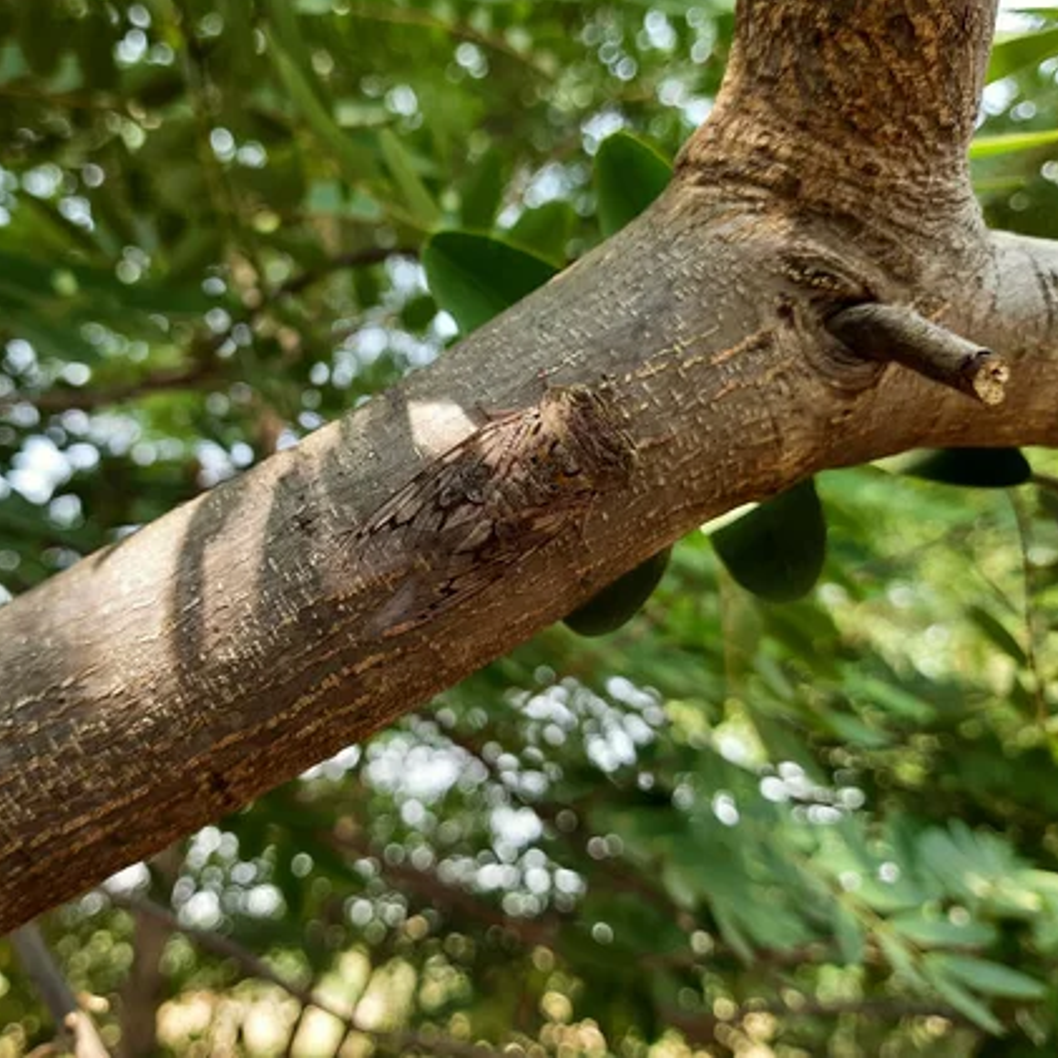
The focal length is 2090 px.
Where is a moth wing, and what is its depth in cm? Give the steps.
Location: (453, 481)
Endpoints: (360, 534), (531, 413)
Apparent size = sqrt((531 - 360)^2 + (534 - 413)^2) = 209 px
True size: about 2.6 cm
Depth = focal length * true size / apparent size = 2090 * 2.6 / 209 = 26.0 cm
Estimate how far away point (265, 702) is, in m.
0.26
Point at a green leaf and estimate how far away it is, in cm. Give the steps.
Location: (968, 468)
Endpoints: (898, 466), (1031, 473)
Apparent size = sqrt((1031 - 898)^2 + (473 - 466)^2) = 133 px
True size: about 2.1 cm
Depth = focal length * true size / apparent size = 2090 * 2.1 / 133 = 33.0 cm
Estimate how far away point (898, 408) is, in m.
0.29
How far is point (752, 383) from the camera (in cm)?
27.8
